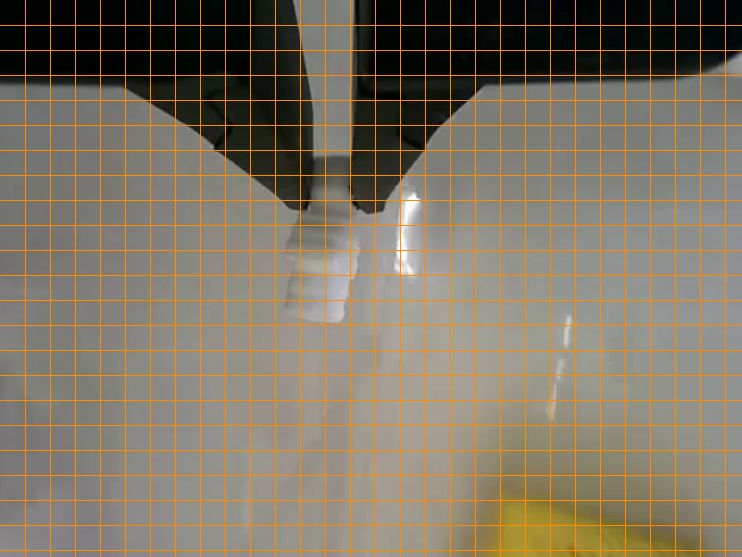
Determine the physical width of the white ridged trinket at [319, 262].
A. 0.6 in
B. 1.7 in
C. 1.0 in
A.
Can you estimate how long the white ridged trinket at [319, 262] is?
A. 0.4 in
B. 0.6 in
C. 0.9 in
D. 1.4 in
D.
